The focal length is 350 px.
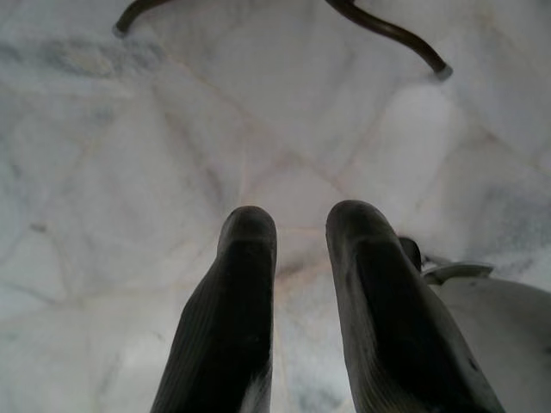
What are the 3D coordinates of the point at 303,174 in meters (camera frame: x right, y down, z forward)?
(0.050, -0.056, 0.659)

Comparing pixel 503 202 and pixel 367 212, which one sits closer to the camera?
pixel 367 212

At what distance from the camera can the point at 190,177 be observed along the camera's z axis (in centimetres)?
67.8

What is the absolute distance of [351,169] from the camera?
652 millimetres

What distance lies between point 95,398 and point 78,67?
0.667 m

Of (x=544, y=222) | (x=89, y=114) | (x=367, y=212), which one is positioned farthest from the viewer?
(x=89, y=114)

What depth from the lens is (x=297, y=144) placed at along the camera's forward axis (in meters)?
0.664

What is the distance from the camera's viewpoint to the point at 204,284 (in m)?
0.073

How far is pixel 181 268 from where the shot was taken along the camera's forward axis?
66.9cm

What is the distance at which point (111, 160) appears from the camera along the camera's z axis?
696mm

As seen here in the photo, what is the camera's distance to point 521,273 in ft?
2.028

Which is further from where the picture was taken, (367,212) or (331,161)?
(331,161)

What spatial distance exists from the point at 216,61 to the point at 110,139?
264 millimetres

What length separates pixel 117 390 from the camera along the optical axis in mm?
669

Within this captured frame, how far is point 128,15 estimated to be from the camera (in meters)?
0.639

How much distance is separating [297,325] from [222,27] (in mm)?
599

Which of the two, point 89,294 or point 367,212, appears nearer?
point 367,212

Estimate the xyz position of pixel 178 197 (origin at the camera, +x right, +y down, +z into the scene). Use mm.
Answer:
(-191, -12, 678)

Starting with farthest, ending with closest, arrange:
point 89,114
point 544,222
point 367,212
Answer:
point 89,114
point 544,222
point 367,212

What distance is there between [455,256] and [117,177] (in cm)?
66.1

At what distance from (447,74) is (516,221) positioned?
0.299 meters

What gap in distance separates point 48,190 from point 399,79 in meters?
0.730

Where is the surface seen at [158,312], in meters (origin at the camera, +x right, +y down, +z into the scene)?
(-0.227, 0.210, 0.669)
